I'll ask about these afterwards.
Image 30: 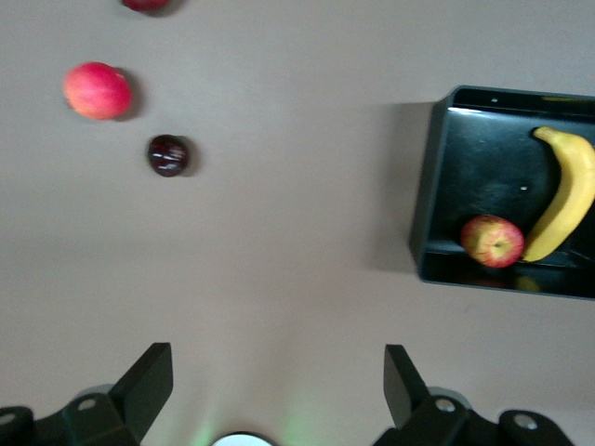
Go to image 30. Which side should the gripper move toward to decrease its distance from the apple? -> Right.
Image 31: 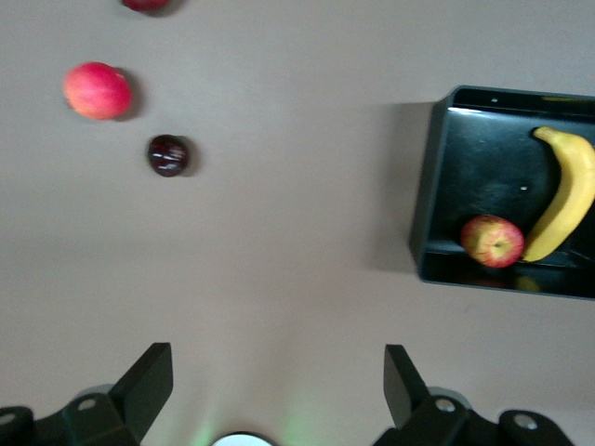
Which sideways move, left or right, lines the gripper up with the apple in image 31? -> Right.
